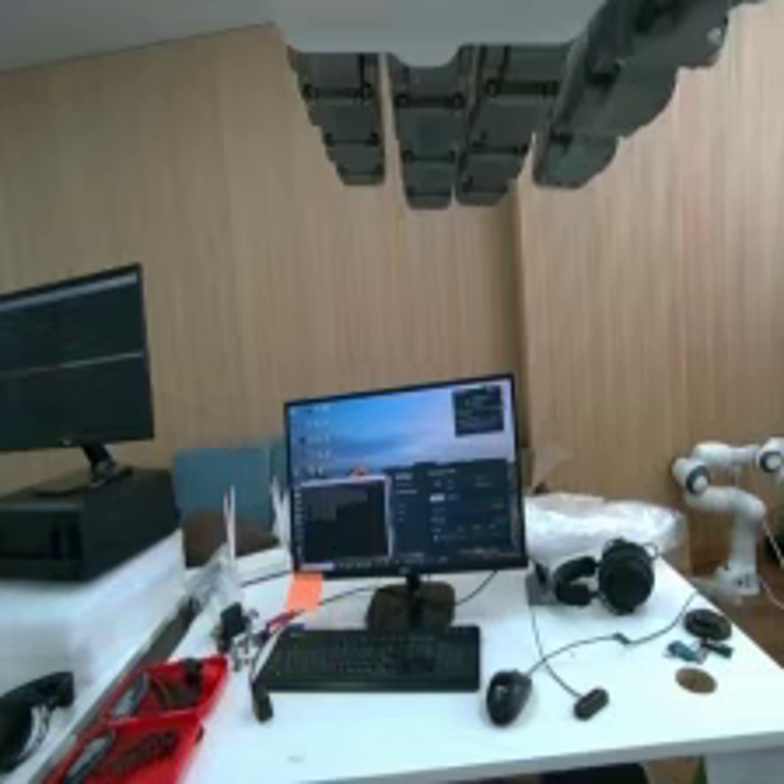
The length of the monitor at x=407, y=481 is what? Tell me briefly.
Probably 53.5 cm.
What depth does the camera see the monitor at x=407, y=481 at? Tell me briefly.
109.3 cm from the camera.
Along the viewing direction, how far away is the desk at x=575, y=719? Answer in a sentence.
It's about 76.9 cm away.
